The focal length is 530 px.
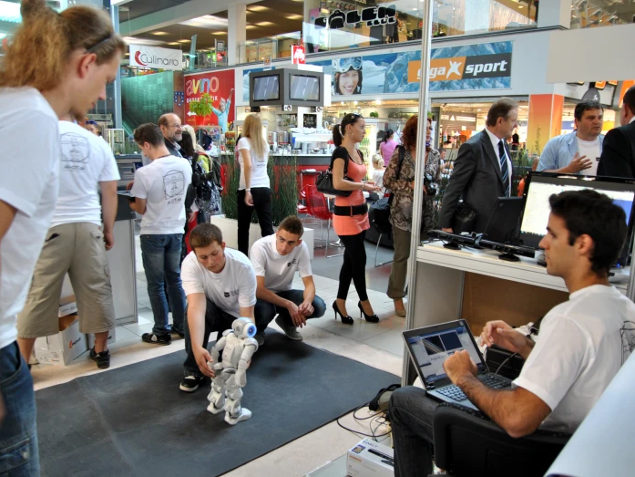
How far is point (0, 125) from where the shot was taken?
3.03ft

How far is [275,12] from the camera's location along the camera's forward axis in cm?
1790

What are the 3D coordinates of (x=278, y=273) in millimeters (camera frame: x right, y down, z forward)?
(-284, 251, 3858)

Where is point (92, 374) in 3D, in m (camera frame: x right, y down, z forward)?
(-1.44, 0.87, 3.38)

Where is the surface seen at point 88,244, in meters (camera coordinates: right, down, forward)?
(-1.36, 0.04, 3.15)

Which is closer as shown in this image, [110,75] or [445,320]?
[110,75]

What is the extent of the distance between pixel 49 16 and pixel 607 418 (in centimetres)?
125

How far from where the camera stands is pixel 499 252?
2530mm

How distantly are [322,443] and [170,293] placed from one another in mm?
1782

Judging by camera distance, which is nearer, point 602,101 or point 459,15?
point 602,101

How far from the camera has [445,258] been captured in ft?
8.30

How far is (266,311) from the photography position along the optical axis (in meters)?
3.75

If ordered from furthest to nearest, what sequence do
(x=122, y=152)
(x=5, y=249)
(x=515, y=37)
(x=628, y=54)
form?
(x=515, y=37), (x=122, y=152), (x=628, y=54), (x=5, y=249)

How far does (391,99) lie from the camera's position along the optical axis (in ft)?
41.5

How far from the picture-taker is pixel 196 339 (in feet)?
9.62

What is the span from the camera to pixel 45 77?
1.02m

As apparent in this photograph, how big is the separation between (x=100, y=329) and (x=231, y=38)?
15.0 metres

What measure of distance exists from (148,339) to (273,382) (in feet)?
3.77

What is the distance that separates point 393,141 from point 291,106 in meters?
2.40

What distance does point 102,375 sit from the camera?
3367mm

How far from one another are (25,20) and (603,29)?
2345mm

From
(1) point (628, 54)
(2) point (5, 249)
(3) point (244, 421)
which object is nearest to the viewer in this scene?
(2) point (5, 249)
